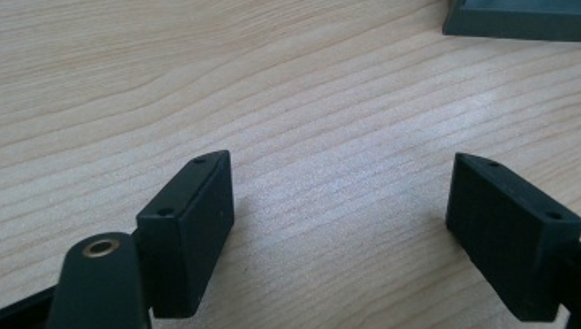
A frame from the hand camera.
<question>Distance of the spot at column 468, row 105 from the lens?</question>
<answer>Approximately 12.6 centimetres.</answer>
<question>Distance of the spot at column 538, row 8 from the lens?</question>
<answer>Approximately 12.8 centimetres.</answer>
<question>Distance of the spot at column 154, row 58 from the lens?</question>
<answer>Approximately 14.2 centimetres.</answer>
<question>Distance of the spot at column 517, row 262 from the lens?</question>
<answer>Approximately 6.3 centimetres.</answer>
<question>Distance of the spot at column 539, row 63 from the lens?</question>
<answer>Approximately 13.4 centimetres.</answer>
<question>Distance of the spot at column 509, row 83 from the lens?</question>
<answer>Approximately 13.0 centimetres.</answer>
